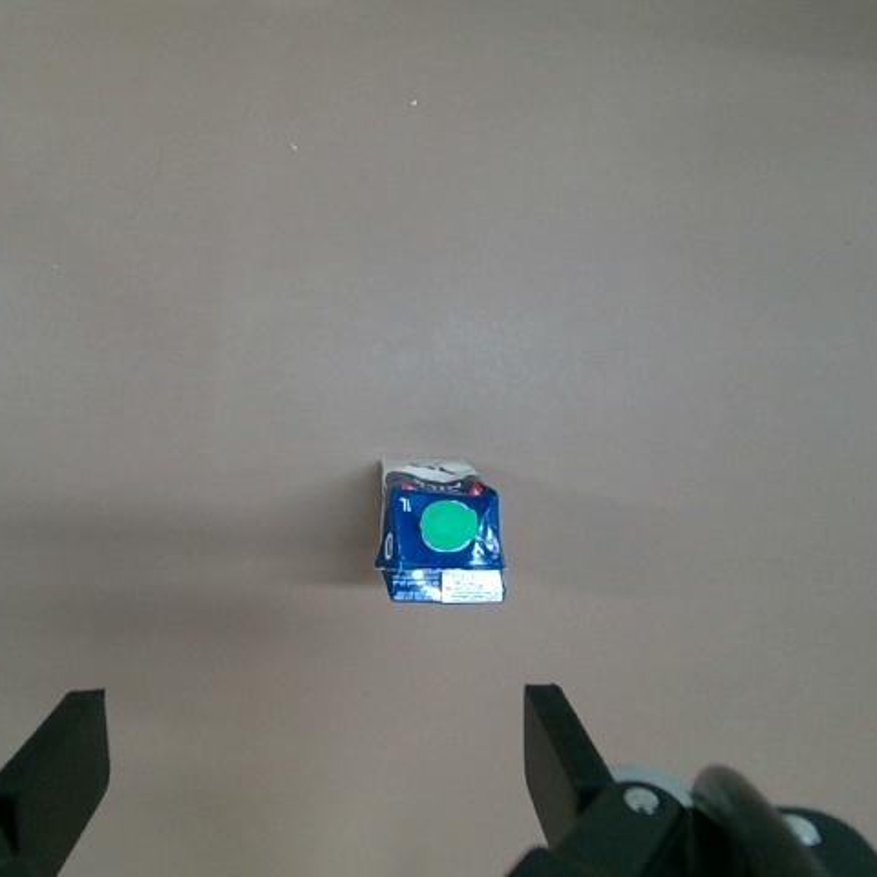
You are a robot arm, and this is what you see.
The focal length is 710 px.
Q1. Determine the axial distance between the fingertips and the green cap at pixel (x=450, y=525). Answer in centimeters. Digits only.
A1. 27.3

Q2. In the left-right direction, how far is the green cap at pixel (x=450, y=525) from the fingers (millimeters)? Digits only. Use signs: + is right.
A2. 68

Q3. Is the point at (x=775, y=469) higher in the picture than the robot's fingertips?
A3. yes

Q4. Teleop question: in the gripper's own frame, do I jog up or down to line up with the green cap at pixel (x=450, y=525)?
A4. down

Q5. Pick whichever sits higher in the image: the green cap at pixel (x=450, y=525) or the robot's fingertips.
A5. the green cap at pixel (x=450, y=525)

